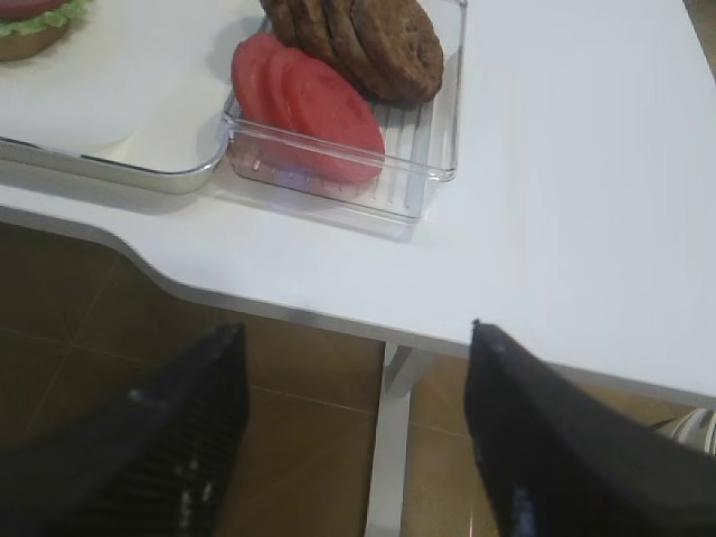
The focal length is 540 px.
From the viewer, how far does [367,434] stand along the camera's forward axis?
106.1cm

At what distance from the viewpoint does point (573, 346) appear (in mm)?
318

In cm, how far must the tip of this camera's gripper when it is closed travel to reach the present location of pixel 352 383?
102.2

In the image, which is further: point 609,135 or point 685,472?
point 609,135

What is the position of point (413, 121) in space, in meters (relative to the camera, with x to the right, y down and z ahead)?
(0.038, -0.096, 0.400)

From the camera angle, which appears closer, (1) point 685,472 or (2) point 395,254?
(1) point 685,472

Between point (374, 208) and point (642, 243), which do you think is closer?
point (374, 208)

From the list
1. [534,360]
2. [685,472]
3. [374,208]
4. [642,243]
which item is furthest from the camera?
[642,243]

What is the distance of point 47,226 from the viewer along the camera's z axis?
0.305m

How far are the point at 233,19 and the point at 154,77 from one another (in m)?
0.091

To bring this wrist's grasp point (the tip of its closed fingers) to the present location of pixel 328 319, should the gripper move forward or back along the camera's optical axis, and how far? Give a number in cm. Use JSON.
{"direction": "forward", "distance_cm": 17.8}

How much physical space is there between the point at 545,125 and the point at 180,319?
917mm

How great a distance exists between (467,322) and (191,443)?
0.793 ft

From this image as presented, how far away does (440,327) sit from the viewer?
308mm

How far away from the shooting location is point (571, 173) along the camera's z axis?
1.322ft

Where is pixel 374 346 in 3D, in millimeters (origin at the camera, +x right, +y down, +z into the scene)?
(28, 202, 1168)

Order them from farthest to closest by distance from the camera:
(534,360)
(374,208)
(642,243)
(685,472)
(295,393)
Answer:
(295,393) > (642,243) > (374,208) > (534,360) > (685,472)

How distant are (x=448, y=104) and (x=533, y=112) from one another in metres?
0.075

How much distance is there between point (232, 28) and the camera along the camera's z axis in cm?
41.8

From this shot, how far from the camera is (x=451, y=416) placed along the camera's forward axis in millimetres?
1110

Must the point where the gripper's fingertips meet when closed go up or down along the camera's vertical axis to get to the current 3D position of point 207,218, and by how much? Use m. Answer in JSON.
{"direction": "up", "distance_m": 0.044}

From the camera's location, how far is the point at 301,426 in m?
1.051

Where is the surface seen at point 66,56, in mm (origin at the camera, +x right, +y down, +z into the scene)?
(-195, -130, 366)

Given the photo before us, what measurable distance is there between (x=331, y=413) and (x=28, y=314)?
635 millimetres

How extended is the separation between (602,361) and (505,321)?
59 mm

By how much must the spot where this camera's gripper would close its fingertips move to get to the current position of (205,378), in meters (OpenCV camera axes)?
(-0.026, -0.003, -0.029)

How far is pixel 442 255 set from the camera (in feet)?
1.105
